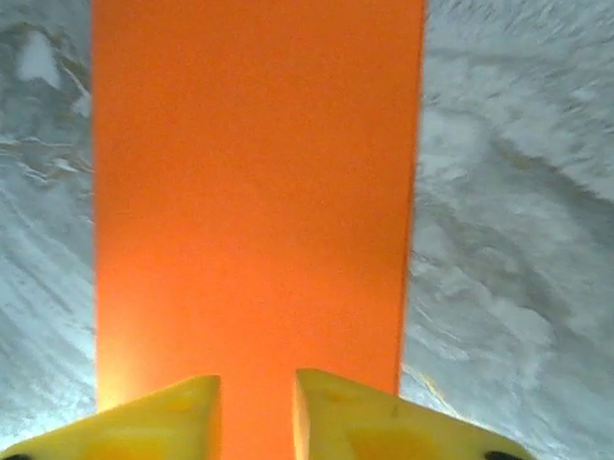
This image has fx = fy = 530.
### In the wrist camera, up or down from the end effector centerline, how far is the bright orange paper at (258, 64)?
1.8 inches up

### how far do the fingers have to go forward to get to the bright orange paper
2.7 inches

